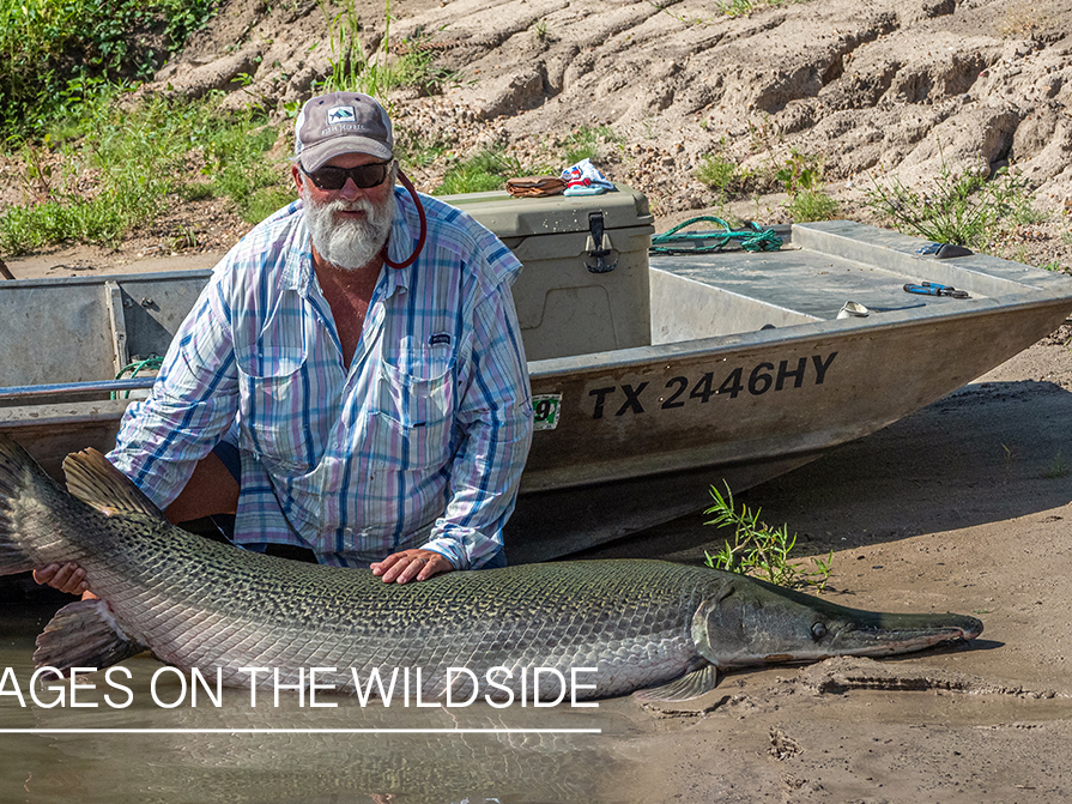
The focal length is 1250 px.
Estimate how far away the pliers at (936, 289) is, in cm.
527.7
